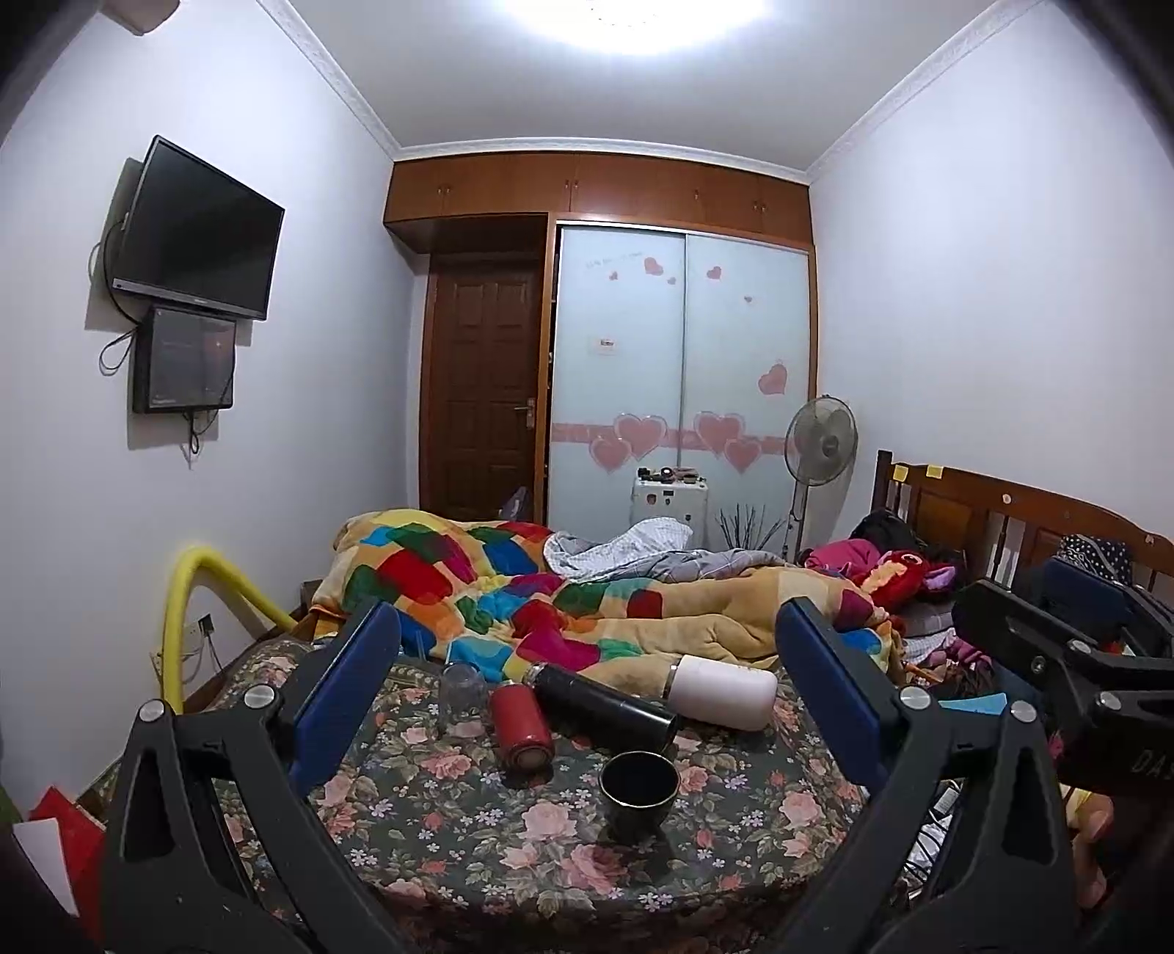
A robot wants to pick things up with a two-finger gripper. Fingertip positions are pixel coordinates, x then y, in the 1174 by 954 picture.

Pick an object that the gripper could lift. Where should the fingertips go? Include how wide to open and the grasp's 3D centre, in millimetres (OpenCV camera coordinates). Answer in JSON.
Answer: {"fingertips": [[589, 790], [684, 801]], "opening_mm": 90, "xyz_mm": [45, 301, 339]}

